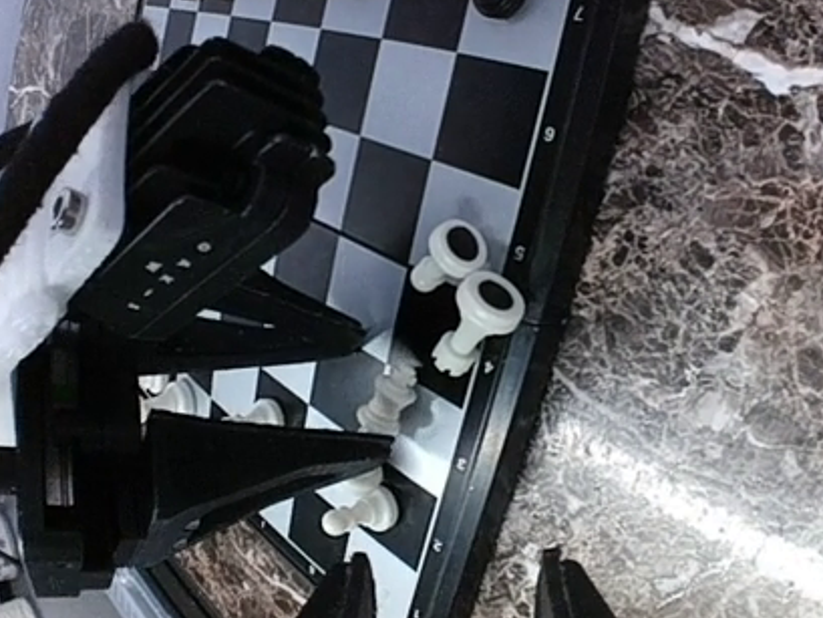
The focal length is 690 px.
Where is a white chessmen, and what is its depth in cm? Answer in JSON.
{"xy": [491, 304], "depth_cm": 16.9}
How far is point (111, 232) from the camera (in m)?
0.088
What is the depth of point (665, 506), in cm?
17.0
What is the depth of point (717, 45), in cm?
15.8
